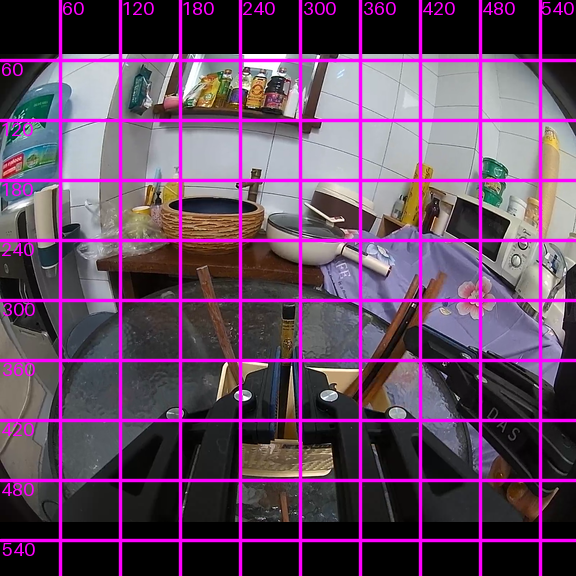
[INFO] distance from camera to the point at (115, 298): 68.7 cm
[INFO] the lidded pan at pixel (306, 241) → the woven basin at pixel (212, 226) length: 29.0 cm
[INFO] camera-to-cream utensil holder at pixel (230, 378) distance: 17.2 cm
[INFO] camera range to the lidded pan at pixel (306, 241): 67.1 cm
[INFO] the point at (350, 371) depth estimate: 19.3 cm
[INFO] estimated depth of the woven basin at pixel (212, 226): 60.7 cm
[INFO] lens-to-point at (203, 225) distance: 59.6 cm
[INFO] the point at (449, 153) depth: 76.7 cm
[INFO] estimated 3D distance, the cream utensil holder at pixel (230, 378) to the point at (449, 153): 139.5 cm
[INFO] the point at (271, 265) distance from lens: 71.0 cm
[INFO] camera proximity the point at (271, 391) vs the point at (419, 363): The point at (271, 391)
